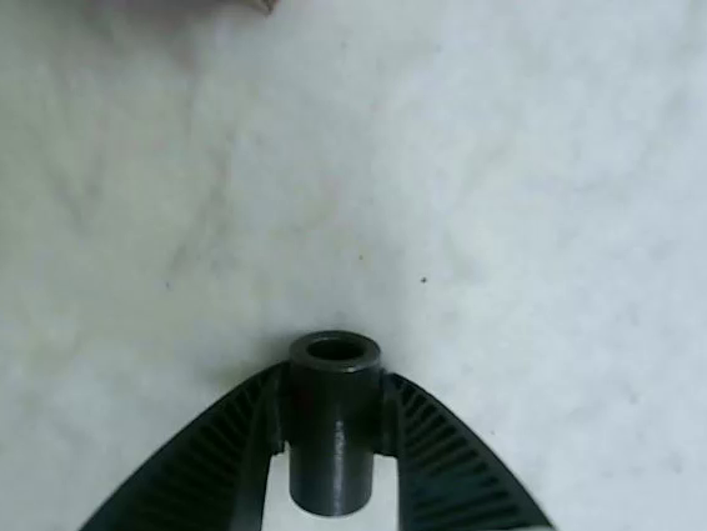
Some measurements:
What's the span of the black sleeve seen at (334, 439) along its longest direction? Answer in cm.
End to end, the black sleeve seen at (334, 439) spans about 3.8 centimeters.

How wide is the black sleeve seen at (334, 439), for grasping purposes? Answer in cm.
The physical width of the black sleeve seen at (334, 439) comes out to 1.9 centimeters.

